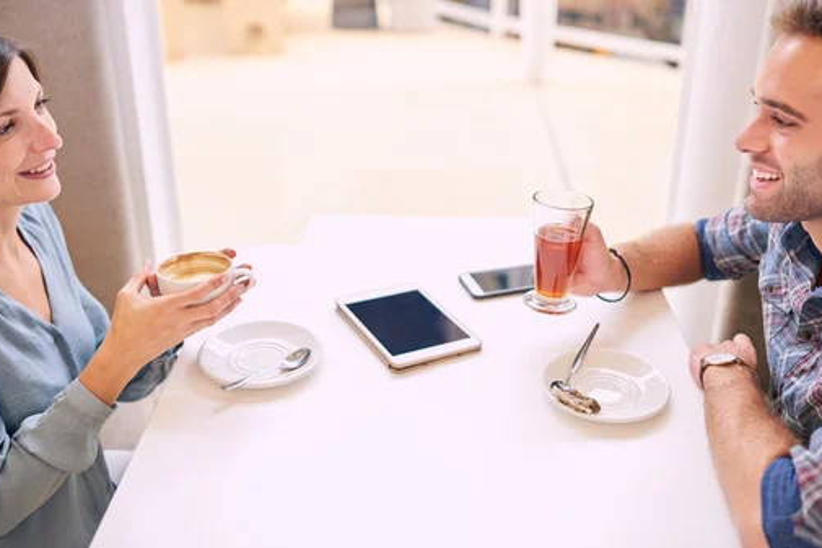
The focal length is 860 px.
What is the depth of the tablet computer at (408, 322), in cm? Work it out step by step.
Edge pixels: (336, 301), (481, 347)
Actual size ≈ 22.8 cm
Apparent size = sqrt((481 - 336)^2 + (347 - 301)^2) = 152 px
Depth = focal length * actual size / apparent size = 860 * 22.8 / 152 = 129.0 cm
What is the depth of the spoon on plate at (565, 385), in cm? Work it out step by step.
Edge pixels: (595, 323), (597, 414)
Actual size ≈ 11.8 cm
Apparent size = sqrt((597 - 595)^2 + (414 - 323)^2) = 91 px
Depth = focal length * actual size / apparent size = 860 * 11.8 / 91 = 111.5 cm
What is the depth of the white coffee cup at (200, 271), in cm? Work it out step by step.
Edge pixels: (156, 286), (252, 269)
Actual size ≈ 13.8 cm
Apparent size = sqrt((252 - 156)^2 + (286 - 269)^2) = 97 px
Depth = focal length * actual size / apparent size = 860 * 13.8 / 97 = 122.4 cm
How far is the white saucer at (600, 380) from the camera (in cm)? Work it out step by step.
Edge pixels: (542, 380), (670, 391)
Actual size ≈ 17.5 cm
Apparent size = sqrt((670 - 542)^2 + (391 - 380)^2) = 128 px
Depth = focal length * actual size / apparent size = 860 * 17.5 / 128 = 117.6 cm
